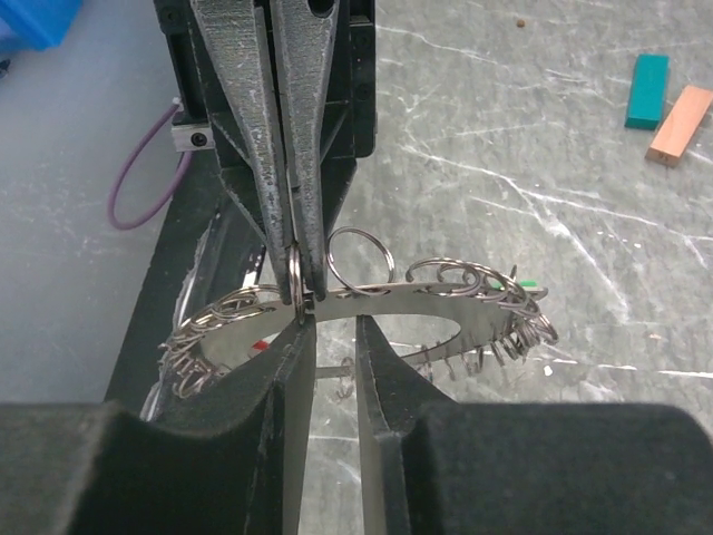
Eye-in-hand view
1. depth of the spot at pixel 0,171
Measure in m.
Somewhere near 0.594 meters.
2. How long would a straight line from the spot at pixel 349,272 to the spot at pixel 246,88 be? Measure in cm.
They're about 31.5 centimeters apart.
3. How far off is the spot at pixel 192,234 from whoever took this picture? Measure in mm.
Roughly 486 millimeters from the viewpoint.
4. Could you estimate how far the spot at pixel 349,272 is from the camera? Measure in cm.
Approximately 43.8 centimeters.
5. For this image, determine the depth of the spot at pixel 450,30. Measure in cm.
52.8 centimeters or so.
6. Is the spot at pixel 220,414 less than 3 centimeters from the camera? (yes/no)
no
